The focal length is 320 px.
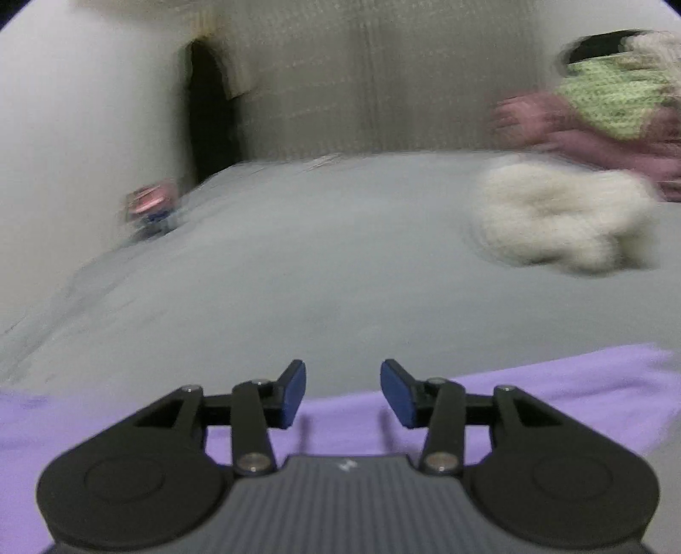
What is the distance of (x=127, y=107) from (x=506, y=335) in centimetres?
200.3

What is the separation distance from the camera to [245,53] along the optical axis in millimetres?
1650

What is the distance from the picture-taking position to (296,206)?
61.9 cm

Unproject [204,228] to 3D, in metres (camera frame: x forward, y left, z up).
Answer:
(0.591, 0.291, 0.131)

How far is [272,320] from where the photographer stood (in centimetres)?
28.1

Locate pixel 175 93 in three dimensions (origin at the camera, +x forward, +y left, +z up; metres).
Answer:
(1.689, 1.230, 1.426)

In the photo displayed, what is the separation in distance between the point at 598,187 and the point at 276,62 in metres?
2.166

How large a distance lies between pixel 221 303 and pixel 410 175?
61.1 cm

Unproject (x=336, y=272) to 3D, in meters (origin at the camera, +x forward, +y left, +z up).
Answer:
(0.347, 0.013, 0.022)

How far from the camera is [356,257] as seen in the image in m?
0.374

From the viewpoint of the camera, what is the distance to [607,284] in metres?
0.256

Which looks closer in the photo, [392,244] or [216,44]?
[392,244]

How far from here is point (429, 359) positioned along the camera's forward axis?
215mm

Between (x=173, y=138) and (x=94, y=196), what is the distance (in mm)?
889

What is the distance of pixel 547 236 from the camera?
0.313 meters

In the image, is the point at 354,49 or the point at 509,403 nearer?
the point at 509,403

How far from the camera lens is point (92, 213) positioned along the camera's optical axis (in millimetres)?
1081

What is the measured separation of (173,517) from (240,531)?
0.012 metres

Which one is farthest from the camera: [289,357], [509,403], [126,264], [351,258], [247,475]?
[126,264]

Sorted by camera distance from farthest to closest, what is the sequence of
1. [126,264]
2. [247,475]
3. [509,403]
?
[126,264] → [509,403] → [247,475]

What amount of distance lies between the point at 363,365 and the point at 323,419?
0.056 meters

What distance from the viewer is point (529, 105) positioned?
1.431 metres
